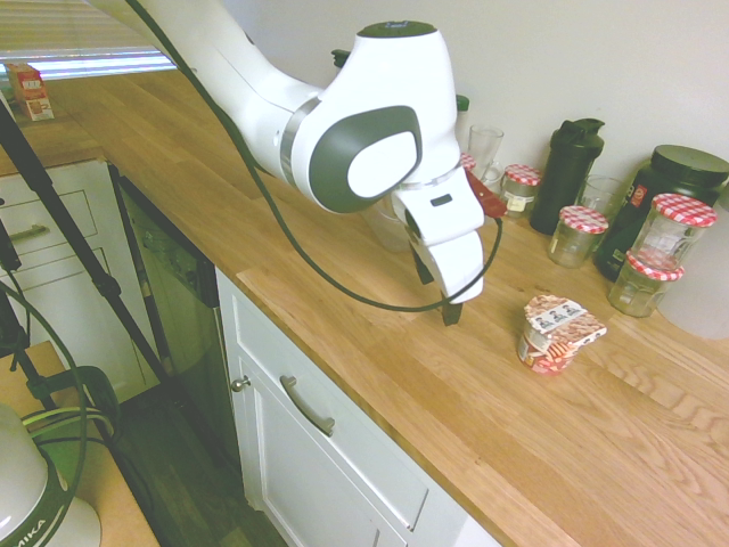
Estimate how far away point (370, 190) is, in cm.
36.6
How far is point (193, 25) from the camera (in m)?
0.334
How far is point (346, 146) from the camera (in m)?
0.340
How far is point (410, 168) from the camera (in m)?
0.378
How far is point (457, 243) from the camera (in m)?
0.431
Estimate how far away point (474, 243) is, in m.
0.431
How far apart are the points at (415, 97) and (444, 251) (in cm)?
14.2
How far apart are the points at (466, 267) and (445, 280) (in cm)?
2.4
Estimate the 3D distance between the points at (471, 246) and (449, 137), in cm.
10.5
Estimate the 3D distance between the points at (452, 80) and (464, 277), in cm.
18.2
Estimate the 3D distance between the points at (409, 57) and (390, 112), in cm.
4.7
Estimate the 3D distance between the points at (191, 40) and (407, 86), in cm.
17.0
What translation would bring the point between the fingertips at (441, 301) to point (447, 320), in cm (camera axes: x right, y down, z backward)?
-0.1, 2.1, 4.7
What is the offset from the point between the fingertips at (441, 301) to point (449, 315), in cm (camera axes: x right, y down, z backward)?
0.0, 1.3, 5.8
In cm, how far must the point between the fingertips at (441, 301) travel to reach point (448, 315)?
6.0
